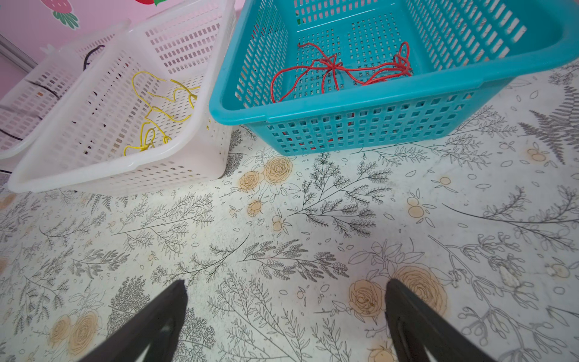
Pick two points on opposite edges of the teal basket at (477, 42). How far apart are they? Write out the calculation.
Physical size: about 22.1 cm
Opposite edges: (218, 77), (514, 77)
Apparent size = 514 - 218 = 296 px
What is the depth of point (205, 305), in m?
0.21
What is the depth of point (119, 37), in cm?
39.2
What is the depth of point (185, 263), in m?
0.24
